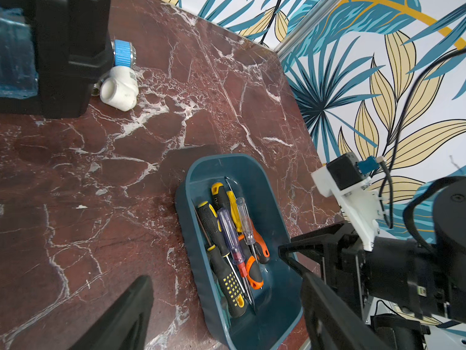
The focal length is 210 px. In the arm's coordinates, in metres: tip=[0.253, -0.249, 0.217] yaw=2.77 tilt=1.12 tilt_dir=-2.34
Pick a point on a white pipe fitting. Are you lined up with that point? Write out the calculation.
White pipe fitting: pixel (118, 88)
Going straight down, the gripper lands at: (116, 286)
Offset right in the image: about -0.059 m
Offset up in the image: about 0.215 m
Image right, in the arm's axes = (cos(yaw), sin(yaw)) = (cos(2.77), sin(2.77)) = (-0.932, 0.363)
Image up, in the arm's axes = (-sin(yaw), cos(yaw)) = (-0.363, -0.932)
Move = offset right * image right + offset up * image up = -0.059 * (-0.932, 0.363) + 0.215 * (-0.363, -0.932) = (-0.023, -0.222) m
New position = tip + move = (0.253, -0.249) + (-0.023, -0.222) = (0.230, -0.471) m
Length of the move = sqrt((-0.023)^2 + (-0.222)^2) = 0.223 m
Lined up (within 0.02 m)? 0.223 >= 0.02, so no
